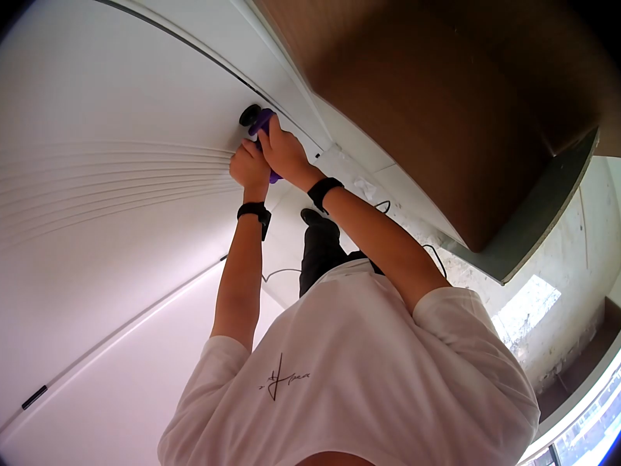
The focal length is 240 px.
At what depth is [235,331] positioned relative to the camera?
1.114 ft

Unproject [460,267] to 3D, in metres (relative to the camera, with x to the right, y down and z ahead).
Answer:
(0.996, 0.212, 1.348)

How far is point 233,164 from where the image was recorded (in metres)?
0.470

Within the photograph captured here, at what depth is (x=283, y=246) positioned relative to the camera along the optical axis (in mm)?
1550

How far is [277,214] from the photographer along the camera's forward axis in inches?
60.41

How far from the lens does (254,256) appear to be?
0.434 m

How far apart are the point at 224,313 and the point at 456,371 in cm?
34.0

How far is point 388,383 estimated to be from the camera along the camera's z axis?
0.190 metres

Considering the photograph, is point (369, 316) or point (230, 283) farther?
point (230, 283)

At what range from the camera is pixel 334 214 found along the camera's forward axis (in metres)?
0.407

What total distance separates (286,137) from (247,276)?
10.56 inches

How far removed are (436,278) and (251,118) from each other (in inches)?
17.35

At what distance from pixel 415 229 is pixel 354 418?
134.0 cm

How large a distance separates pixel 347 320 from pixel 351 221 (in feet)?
0.535

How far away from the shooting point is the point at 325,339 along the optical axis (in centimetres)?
28.6

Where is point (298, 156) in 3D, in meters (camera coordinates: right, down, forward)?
(-0.021, -0.145, 0.436)

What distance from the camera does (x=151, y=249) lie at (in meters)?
0.633

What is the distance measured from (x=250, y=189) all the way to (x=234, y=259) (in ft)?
0.504

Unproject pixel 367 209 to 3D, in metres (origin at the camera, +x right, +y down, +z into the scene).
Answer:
(0.096, -0.041, 0.395)
